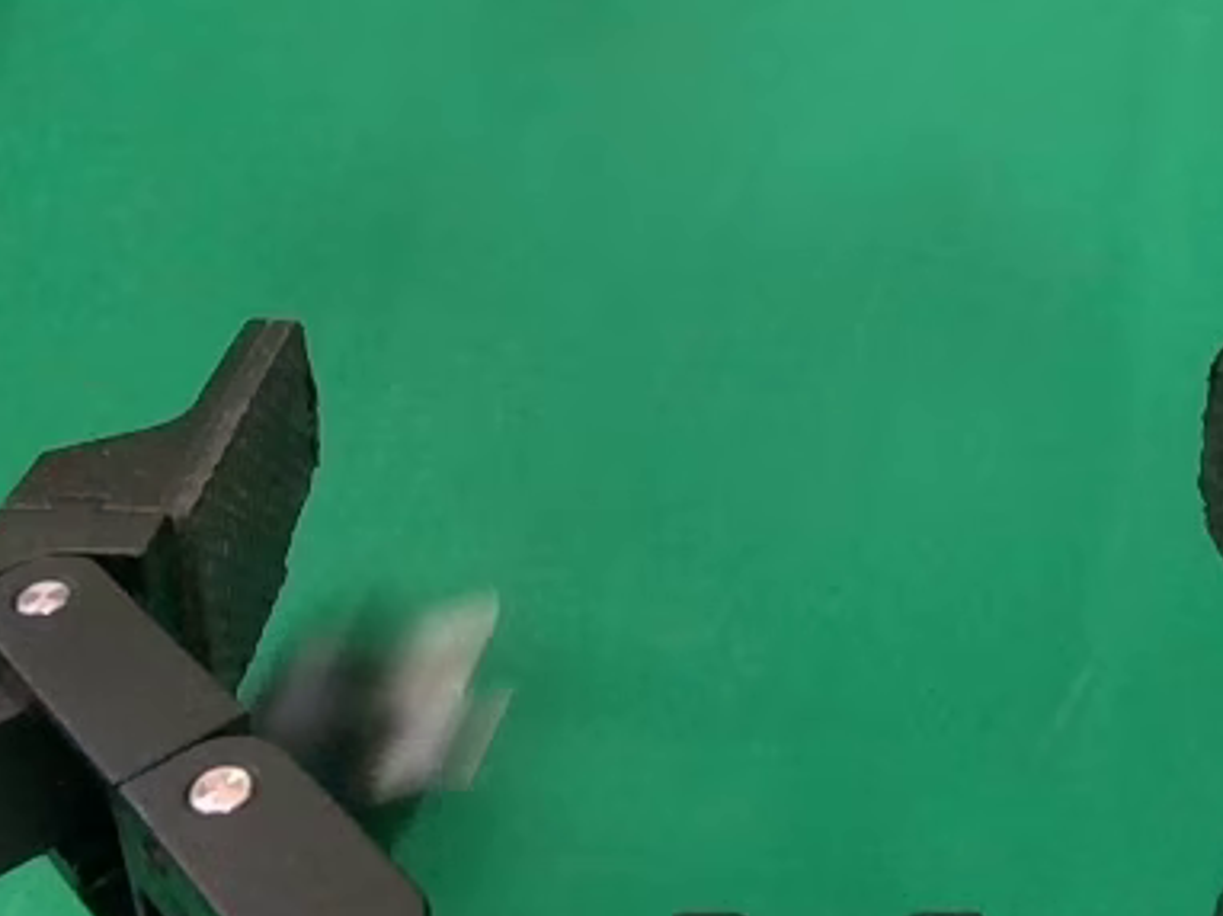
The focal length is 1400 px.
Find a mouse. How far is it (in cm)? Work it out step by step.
Location: (385, 687)
Endpoints: (335, 625), (483, 757)
Apparent size = sqrt((483 - 335)^2 + (757 - 625)^2) = 198 px
Physical size ≈ 3.8 cm
Depth = focal length * physical size / apparent size = 1400 * 3.8 / 198 = 26.9 cm
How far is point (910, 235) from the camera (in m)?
0.285
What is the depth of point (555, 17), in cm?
28.8
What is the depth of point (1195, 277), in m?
0.287
